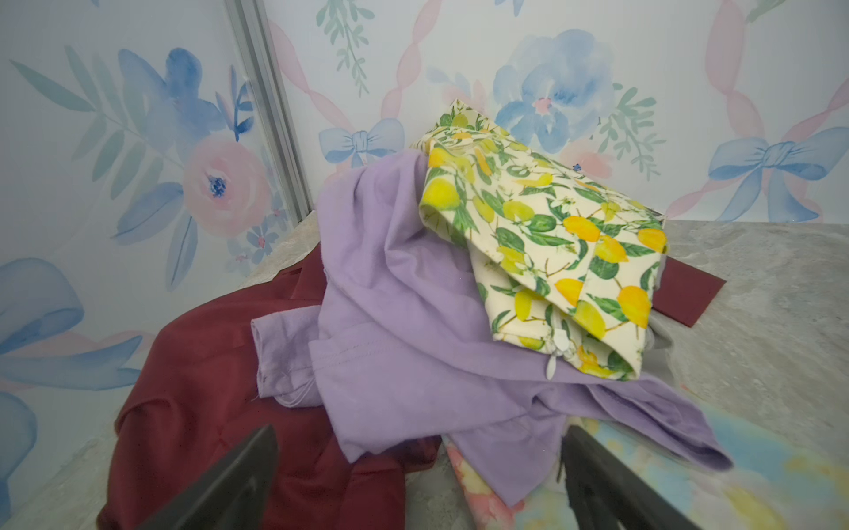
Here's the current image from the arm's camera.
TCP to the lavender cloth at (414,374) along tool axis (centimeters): 6.8
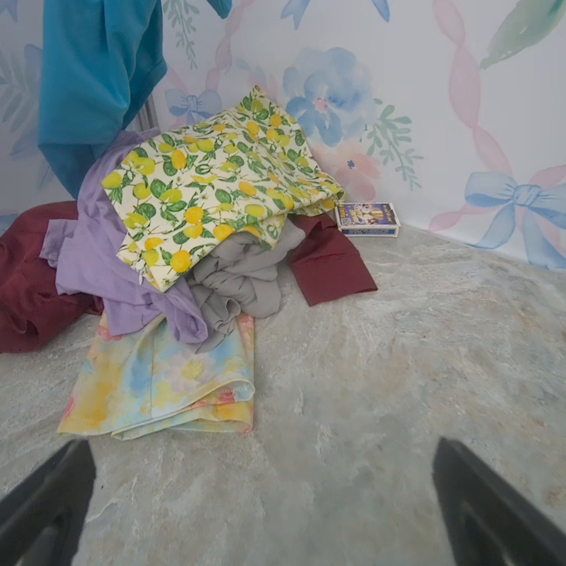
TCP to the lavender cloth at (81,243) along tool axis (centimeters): 33.8
